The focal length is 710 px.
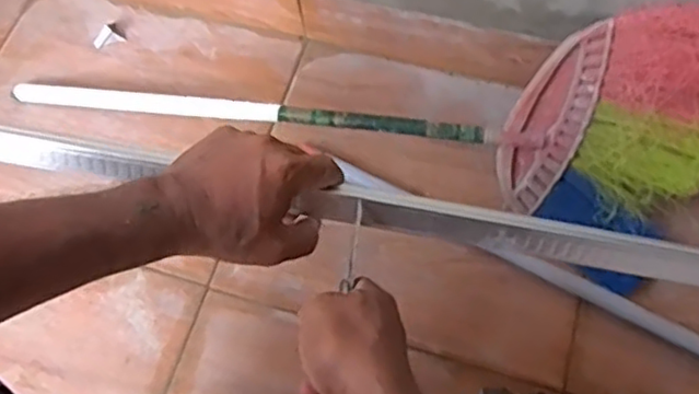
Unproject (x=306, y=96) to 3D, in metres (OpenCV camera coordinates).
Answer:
(-0.054, -0.128, 0.899)

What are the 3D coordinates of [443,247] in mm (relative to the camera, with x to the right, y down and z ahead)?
(105, 56, 790)

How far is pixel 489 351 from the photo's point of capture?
746 millimetres

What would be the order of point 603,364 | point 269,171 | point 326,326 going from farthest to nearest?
point 603,364, point 269,171, point 326,326

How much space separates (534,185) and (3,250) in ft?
1.775

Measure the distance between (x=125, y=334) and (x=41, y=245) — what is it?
15.32 inches

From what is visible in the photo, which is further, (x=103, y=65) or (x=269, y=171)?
(x=103, y=65)

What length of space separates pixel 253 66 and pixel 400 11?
213 mm

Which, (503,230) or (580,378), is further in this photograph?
(580,378)

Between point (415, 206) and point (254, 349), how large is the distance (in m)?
0.322

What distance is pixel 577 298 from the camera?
75.6 centimetres

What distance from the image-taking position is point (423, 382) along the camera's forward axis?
754 mm

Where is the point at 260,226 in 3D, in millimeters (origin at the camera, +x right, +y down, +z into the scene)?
(-60, 19, 485)

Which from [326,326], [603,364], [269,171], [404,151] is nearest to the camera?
[326,326]

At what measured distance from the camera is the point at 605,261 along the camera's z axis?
21.13 inches

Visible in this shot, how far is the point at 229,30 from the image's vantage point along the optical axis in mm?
930

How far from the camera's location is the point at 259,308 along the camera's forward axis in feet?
2.592

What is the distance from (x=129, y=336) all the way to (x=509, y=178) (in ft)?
1.474

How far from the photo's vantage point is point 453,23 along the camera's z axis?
2.626ft

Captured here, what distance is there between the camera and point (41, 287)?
0.432 m

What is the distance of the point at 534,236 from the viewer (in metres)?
0.533

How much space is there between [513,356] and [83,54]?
0.665 m

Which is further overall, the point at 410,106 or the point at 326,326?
the point at 410,106
